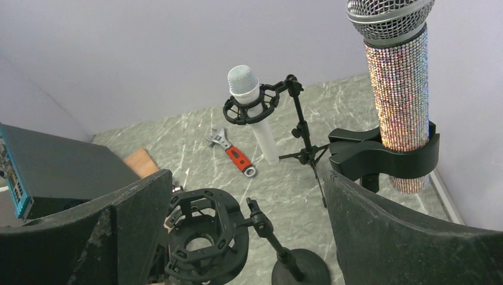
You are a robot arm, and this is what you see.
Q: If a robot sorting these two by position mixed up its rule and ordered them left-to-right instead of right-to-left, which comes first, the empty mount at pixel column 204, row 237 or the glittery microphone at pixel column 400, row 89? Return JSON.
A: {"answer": "the empty mount"}
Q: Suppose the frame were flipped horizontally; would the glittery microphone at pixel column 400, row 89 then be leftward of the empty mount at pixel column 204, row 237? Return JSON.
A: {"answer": "yes"}
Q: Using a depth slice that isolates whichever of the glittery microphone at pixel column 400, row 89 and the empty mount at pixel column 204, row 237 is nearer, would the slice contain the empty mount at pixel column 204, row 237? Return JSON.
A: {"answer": "no"}
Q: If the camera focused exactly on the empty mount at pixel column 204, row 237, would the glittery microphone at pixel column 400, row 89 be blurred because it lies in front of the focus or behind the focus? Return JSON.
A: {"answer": "in front of the focus"}
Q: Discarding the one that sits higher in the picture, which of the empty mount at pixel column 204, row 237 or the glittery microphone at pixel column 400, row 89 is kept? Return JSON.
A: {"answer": "the empty mount"}
